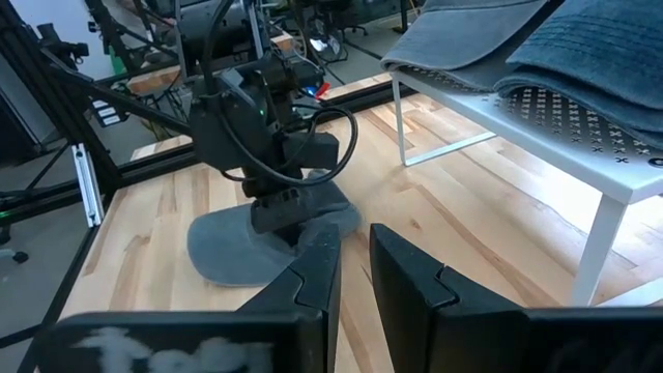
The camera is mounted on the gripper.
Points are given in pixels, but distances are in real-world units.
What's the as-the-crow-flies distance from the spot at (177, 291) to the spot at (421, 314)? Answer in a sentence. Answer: A string stretched from the spot at (177, 291) to the spot at (421, 314) would measure 0.410 metres.
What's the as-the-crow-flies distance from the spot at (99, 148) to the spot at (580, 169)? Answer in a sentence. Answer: A string stretched from the spot at (99, 148) to the spot at (580, 169) would measure 0.710 metres.
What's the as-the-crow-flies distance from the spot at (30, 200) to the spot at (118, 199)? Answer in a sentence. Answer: A string stretched from the spot at (30, 200) to the spot at (118, 199) would measure 0.205 metres.
